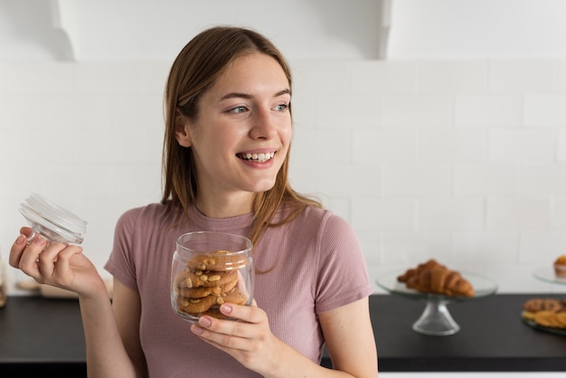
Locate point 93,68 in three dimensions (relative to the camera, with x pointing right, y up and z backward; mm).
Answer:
(-593, 378, -2094)

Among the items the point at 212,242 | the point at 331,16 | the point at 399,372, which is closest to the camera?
the point at 212,242

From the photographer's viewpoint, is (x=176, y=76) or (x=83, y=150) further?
(x=83, y=150)

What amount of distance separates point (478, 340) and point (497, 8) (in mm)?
1000

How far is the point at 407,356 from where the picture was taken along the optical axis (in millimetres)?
1683

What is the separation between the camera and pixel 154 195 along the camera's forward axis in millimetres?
2143

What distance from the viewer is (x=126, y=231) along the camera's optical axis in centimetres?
131

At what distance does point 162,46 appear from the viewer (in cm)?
208

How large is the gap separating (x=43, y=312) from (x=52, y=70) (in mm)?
750

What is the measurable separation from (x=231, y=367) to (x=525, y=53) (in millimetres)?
1447

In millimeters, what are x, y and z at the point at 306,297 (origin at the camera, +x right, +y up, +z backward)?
(42, -190, -1179)

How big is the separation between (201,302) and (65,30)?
1.37 metres

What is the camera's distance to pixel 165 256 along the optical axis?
1.27 m

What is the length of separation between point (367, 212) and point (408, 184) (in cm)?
16

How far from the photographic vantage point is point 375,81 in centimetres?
209

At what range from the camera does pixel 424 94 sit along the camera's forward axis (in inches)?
82.4

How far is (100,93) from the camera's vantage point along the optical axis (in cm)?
210

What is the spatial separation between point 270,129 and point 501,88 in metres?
1.22

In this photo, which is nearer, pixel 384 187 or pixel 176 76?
pixel 176 76

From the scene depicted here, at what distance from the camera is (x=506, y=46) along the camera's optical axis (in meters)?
2.07

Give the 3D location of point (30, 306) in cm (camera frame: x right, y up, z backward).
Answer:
(-79, -37, -209)

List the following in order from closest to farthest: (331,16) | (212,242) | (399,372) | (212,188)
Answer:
(212,242) → (212,188) → (399,372) → (331,16)

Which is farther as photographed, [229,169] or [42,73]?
[42,73]
